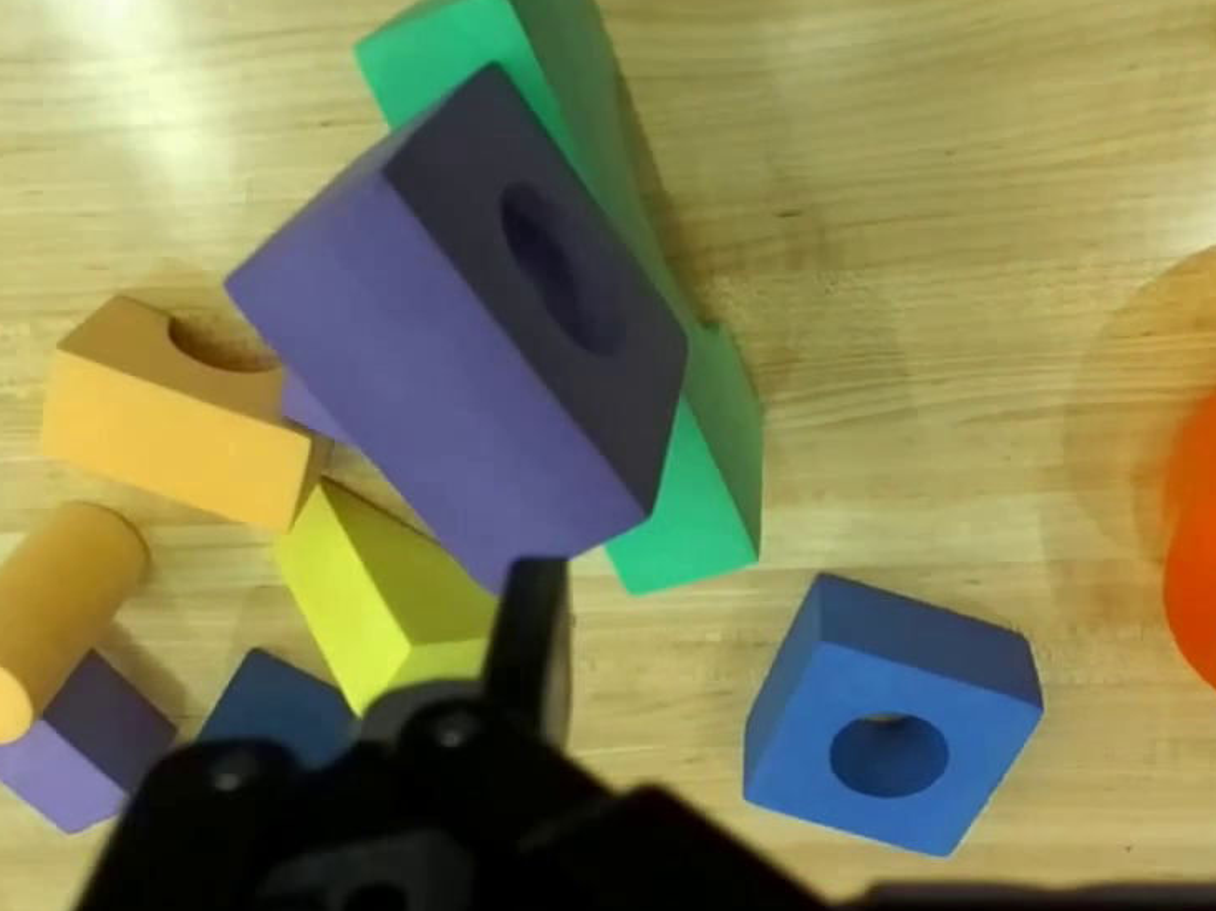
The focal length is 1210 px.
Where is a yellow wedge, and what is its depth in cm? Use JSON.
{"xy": [381, 585], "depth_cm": 38.1}
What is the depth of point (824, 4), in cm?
31.1
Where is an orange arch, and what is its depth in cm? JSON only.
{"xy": [174, 444], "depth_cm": 35.2}
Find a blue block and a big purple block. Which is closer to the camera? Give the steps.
Blue block: pixel (902, 684), depth ≈ 37.9 cm
Big purple block: pixel (438, 370), depth ≈ 20.0 cm
Comparison: 20.0 < 37.9
Answer: big purple block
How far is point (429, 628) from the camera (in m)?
0.38
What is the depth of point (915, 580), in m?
0.40
